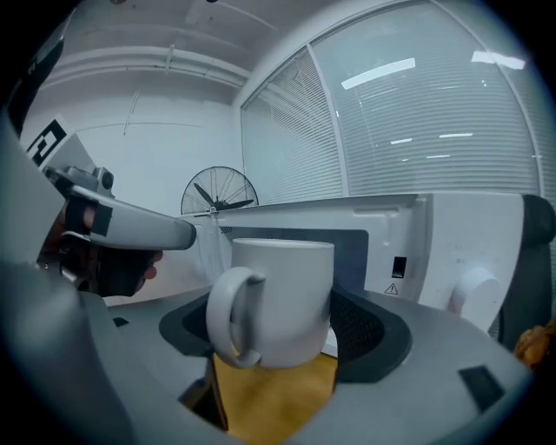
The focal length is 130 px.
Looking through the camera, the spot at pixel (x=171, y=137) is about forty-two inches away.
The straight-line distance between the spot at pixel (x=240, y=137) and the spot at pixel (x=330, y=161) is forty-seven inches.
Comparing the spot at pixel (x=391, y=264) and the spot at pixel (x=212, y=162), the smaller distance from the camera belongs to the spot at pixel (x=391, y=264).
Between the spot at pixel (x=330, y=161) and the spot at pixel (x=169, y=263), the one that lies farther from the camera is the spot at pixel (x=330, y=161).
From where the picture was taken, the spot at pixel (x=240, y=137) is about fifty-three inches away.
